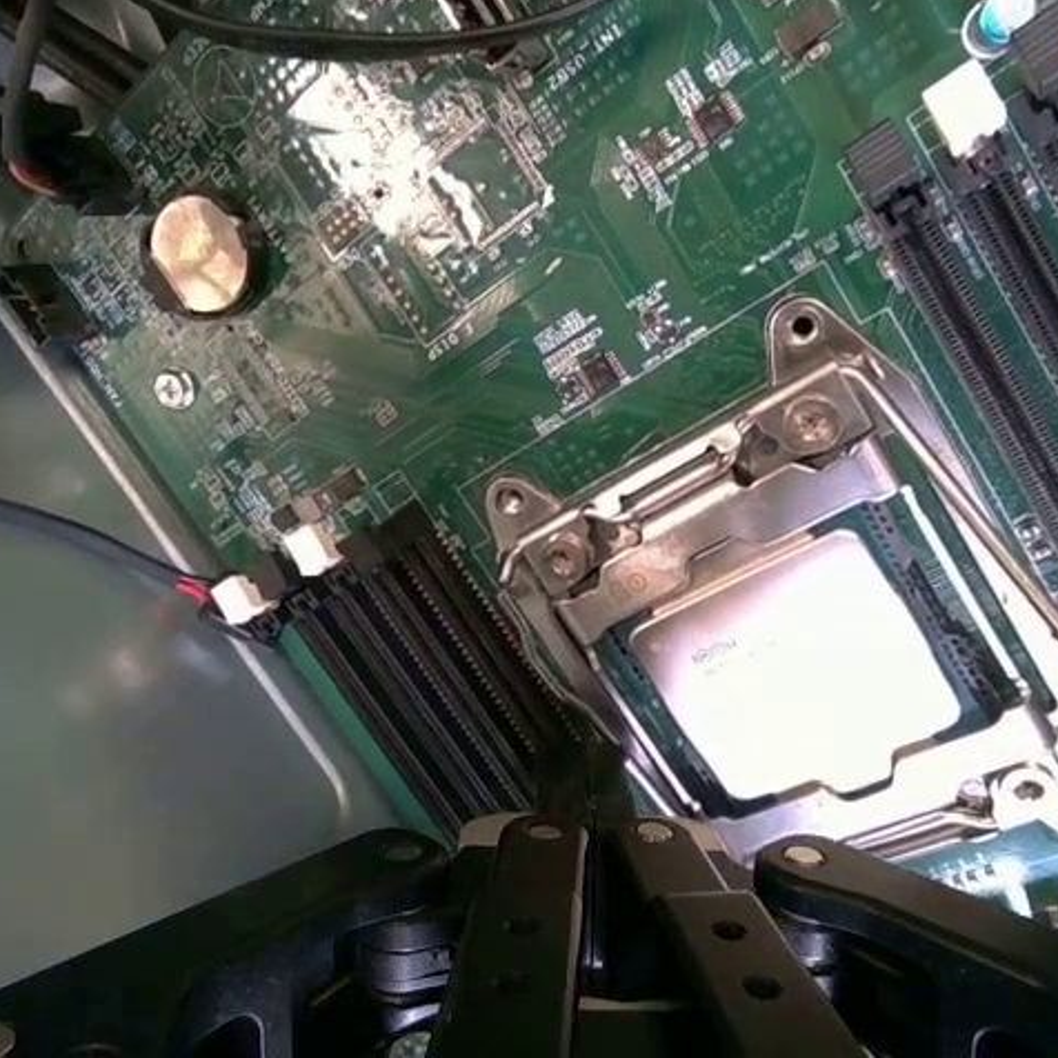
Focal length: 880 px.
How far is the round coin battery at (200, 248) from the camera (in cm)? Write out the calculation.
True size ≈ 2.1 cm
Edge pixels: (200, 194), (200, 314)
Apparent size = 314 − 194 = 120 px
Depth = focal length × true size ÷ apparent size = 880 × 2.1 ÷ 120 = 15.4 cm
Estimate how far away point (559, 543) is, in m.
0.151
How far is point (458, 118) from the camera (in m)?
0.138
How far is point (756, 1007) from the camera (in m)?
0.073
